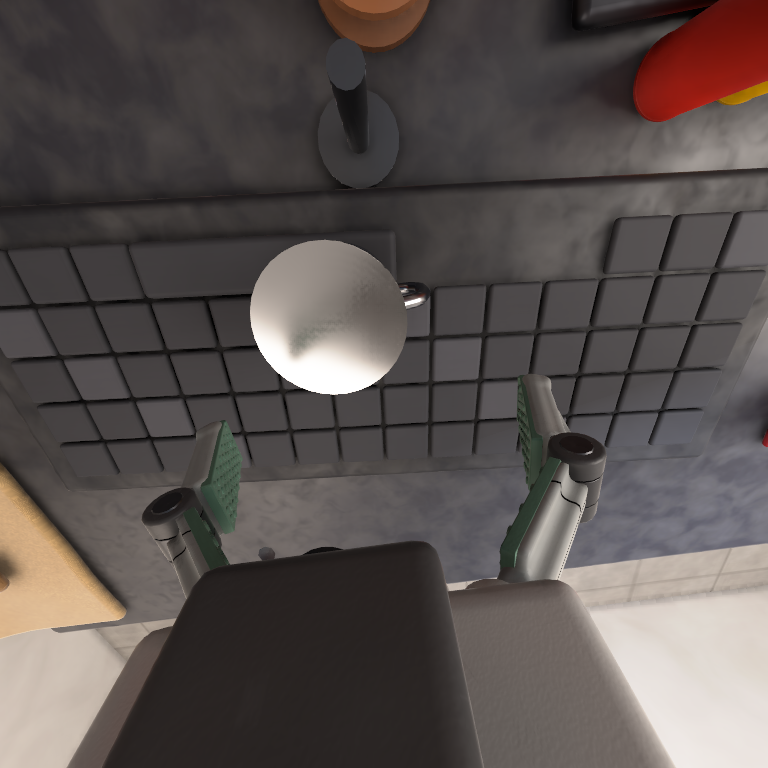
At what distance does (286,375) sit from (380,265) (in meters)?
0.094

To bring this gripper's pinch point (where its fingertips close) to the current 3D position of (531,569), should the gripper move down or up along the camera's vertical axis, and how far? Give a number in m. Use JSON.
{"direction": "down", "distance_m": 0.026}

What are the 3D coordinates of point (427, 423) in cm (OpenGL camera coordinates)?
(5.1, -4.6, -37.5)

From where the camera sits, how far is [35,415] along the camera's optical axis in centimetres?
35.6

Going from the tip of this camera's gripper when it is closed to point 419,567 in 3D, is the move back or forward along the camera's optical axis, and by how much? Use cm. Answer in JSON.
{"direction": "back", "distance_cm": 12.1}

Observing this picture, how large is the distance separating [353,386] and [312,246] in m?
0.091

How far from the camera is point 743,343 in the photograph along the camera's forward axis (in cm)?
34.2

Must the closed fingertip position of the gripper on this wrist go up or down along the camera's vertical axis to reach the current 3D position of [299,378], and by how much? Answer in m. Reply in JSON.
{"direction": "up", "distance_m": 0.021}

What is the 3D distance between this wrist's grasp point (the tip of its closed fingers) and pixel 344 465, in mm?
259

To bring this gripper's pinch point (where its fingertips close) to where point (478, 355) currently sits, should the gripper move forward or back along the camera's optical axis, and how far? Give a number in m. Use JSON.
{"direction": "forward", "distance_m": 0.174}

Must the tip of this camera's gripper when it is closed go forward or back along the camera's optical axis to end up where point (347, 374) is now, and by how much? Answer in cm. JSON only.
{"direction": "forward", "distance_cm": 5.9}

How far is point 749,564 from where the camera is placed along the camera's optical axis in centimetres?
188.0

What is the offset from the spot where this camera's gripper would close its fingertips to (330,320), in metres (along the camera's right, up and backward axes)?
(-0.028, 0.057, -0.043)

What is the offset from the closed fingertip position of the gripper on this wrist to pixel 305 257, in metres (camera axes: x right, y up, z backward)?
(-0.040, 0.090, -0.027)

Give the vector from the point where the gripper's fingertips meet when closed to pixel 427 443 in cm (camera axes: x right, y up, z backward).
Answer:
(5.7, -5.4, -22.2)

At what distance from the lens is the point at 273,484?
0.436 metres

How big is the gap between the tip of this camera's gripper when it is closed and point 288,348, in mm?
86

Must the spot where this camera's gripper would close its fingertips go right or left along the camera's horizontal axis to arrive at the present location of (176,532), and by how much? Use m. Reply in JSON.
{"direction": "left", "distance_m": 0.060}

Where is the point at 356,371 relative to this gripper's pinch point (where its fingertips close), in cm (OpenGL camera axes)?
(-1.3, 2.5, -5.8)

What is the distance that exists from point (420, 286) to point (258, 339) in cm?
12.4
